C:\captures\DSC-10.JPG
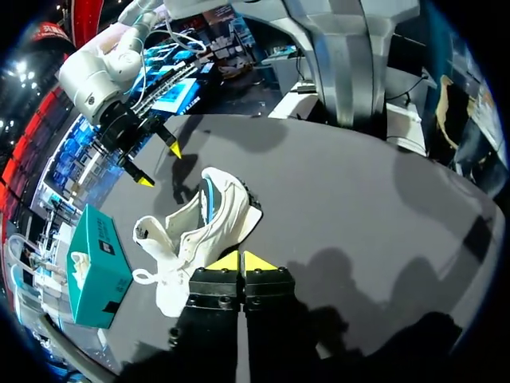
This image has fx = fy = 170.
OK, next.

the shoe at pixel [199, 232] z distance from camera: 22cm
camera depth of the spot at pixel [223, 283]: 8cm
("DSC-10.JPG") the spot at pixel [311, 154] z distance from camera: 35cm
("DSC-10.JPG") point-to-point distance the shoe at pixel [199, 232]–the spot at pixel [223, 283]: 16cm
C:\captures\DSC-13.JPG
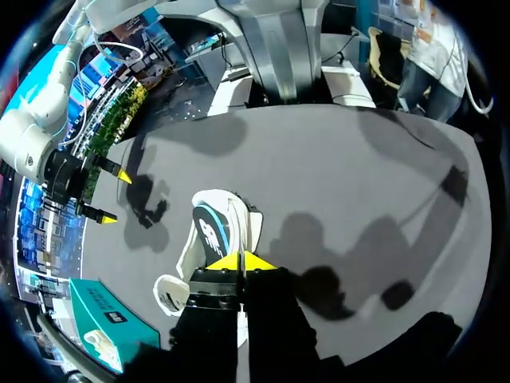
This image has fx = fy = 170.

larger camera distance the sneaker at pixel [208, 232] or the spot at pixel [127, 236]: The spot at pixel [127, 236]
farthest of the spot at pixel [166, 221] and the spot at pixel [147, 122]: The spot at pixel [147, 122]
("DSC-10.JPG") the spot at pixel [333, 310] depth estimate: 18cm
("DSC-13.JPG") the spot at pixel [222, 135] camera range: 40cm
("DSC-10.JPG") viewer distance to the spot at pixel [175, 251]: 24cm
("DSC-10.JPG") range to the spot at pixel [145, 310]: 28cm
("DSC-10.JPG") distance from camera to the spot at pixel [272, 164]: 37cm
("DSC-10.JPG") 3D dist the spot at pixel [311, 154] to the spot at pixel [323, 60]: 44cm
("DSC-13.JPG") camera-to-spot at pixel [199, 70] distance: 188cm
